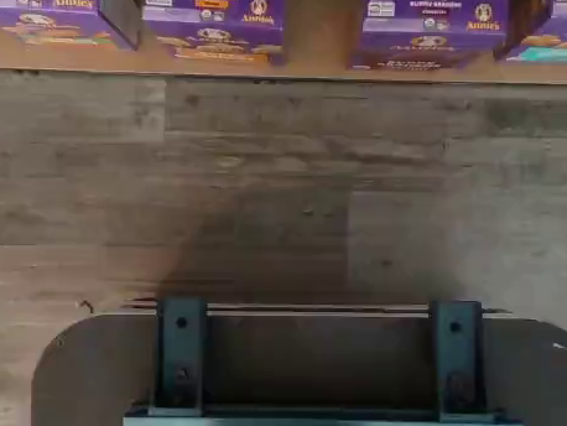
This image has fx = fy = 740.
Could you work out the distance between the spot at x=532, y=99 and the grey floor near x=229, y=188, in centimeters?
42.1 centimeters
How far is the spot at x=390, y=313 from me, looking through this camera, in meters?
0.691 meters
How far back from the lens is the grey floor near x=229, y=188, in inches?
39.6 inches
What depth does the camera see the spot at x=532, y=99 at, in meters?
1.002 meters
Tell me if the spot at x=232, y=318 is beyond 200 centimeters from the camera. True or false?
False
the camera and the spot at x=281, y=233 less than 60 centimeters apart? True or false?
False
